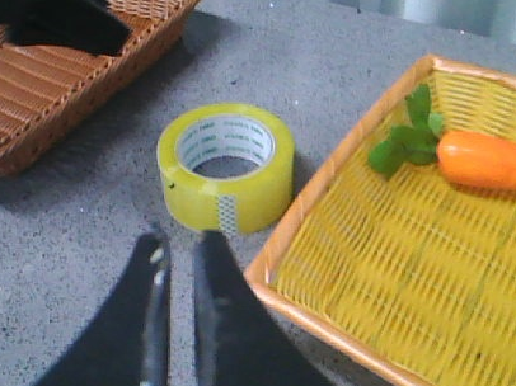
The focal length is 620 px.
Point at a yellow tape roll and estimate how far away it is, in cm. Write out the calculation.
Position in the image: (239, 203)
Edges: (159, 168), (291, 168)
Apparent span = 291 − 159 = 132 px
Actual span ≈ 10.3 cm
Distance = focal length × actual span ÷ apparent span = 620 × 10.3 ÷ 132 = 48.4 cm
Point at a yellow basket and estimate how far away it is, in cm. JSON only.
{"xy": [437, 282], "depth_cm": 42.3}
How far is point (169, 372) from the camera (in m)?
0.09
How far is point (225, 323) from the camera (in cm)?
8.1
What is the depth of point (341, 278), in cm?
42.2
